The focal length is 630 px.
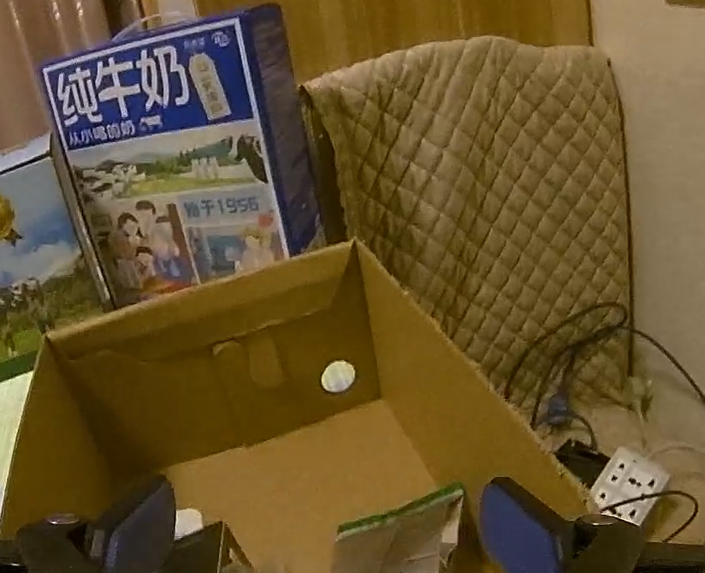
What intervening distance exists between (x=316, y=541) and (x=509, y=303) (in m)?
0.506

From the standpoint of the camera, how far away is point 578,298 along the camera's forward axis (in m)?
0.840

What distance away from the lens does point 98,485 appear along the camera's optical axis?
376 millimetres

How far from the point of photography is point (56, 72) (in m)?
0.547

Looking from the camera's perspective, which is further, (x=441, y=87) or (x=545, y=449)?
(x=441, y=87)

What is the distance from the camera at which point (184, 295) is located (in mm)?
391

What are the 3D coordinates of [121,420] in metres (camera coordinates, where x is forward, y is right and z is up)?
(0.412, -0.157, -0.090)

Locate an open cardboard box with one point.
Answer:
[416, 342]

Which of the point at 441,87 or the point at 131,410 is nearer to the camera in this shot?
the point at 131,410

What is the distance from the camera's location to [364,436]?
0.442 meters

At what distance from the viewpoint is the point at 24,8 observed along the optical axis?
1.220 m

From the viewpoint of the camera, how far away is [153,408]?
1.366 ft

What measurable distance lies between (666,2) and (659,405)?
0.564 metres

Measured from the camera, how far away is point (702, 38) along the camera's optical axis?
0.616 m

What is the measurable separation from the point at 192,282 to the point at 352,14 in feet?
1.130

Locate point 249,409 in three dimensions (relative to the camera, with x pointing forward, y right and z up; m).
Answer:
(0.438, -0.072, -0.086)

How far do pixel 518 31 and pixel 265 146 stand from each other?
16.04 inches

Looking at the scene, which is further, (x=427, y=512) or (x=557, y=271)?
(x=557, y=271)
